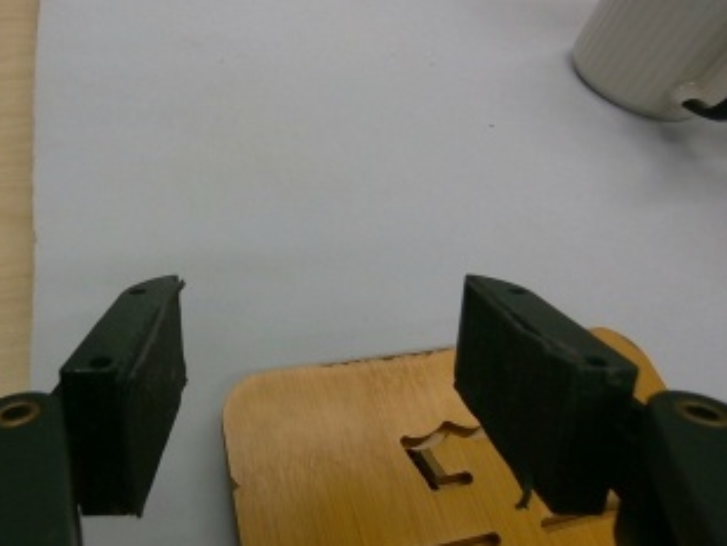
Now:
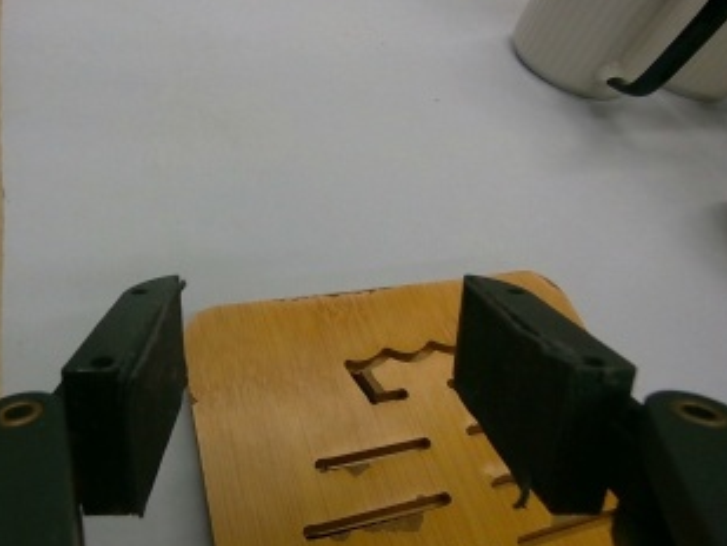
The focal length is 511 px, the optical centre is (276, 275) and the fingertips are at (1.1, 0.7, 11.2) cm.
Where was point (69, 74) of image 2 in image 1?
[104, 102]
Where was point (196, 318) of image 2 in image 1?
[237, 388]
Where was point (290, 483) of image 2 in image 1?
out of view
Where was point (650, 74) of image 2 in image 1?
out of view
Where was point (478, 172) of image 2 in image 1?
[539, 208]
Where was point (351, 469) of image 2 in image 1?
out of view
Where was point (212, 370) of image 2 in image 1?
[255, 449]
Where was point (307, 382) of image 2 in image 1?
[359, 463]
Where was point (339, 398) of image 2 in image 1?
[396, 483]
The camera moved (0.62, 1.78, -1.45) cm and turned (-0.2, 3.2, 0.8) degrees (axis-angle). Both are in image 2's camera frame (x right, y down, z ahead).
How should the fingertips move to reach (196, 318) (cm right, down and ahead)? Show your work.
In image 1: (237, 388)
Lens distortion: small
Without the rotation = (237, 388) rotated by (0.2, -3.2, -0.8) degrees = (210, 388)
Disparity in y = 388 - 318 = 70 px
Pixels from centre = 388 - 275 = 113 px
Depth = (focal length × move down - pixels from centre × move ahead) / disparity = (511 × 1.78 - 113 × (-1.45)) / 70 = (909.58 - (-163.85)) / 70 = 1073.43 / 70 = 15.3 cm
Right of the camera = (x - centre x) × depth / focal length = (196 - 276) × 15.3 / 511 = -2.4 cm
Down from the camera = (y - centre y) × depth / focal length = (318 - 275) × 15.3 / 511 = 1.3 cm
Offset = (right, down, depth) - fingertips = (-2.4, 1.3, 15.3) - (1.1, 0.7, 11.2) = (-3.5, 0.6, 4.1) cm
Would closing now pinch that exact spot? no
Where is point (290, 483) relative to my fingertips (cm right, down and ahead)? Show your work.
In image 1: out of view, so can't triangulate
Depth ≈ 13.5 cm
Right of the camera = (x - centre x) × depth / focal length = (290 - 276) × 13.5 / 511 = 0.4 cm
Down from the camera = (y - centre y) × depth / focal length = (483 - 275) × 13.5 / 511 = 5.5 cm
Offset = (right, down, depth) - fingertips = (0.4, 5.5, 13.5) - (1.1, 0.7, 11.2) = (-0.7, 4.8, 2.3) cm
Would closing now pinch that exact spot? no
